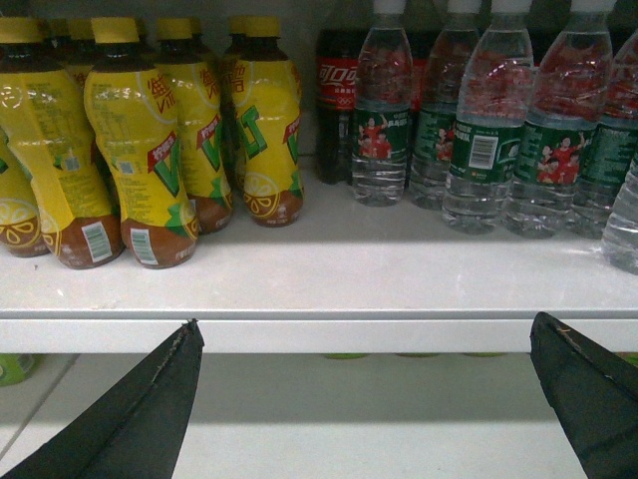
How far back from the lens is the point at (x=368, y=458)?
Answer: About 48.0 cm
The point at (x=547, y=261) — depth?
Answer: About 38.6 cm
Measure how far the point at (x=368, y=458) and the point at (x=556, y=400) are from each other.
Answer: About 44.5 cm
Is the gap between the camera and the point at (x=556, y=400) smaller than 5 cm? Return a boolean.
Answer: False
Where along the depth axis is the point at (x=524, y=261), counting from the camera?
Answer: About 38.7 cm
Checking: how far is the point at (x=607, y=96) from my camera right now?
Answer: About 36.1 cm
